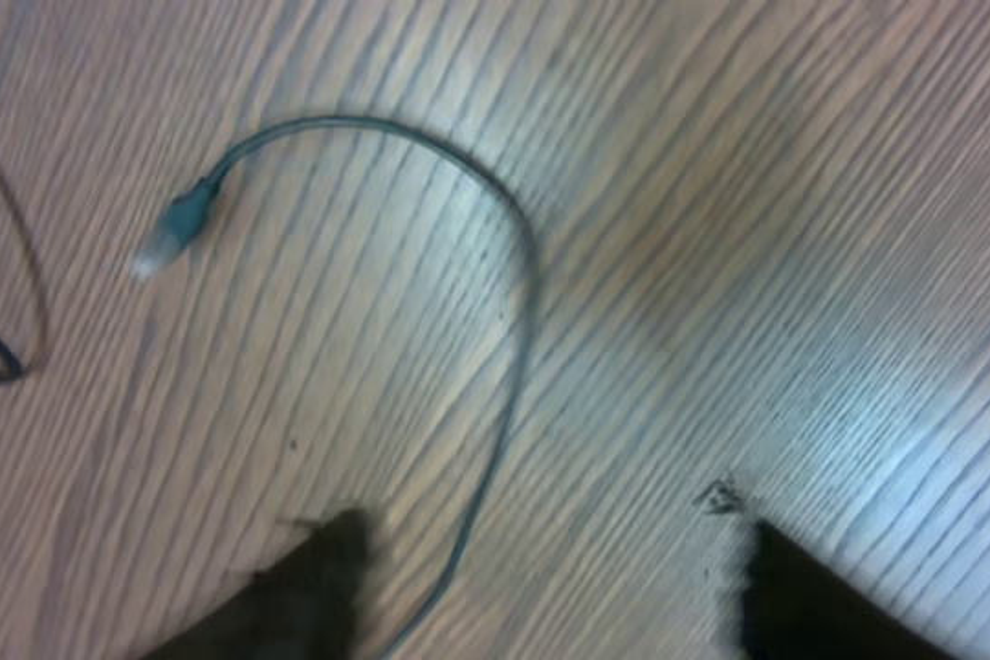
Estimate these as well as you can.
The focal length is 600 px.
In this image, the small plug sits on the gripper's left.
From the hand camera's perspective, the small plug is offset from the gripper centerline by 1.2 centimeters up.
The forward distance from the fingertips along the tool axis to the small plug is 14.7 centimeters.
